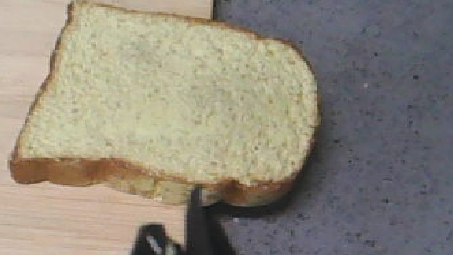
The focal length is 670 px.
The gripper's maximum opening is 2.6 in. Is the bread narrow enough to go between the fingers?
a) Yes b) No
b
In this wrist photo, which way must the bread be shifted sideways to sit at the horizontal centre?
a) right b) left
a
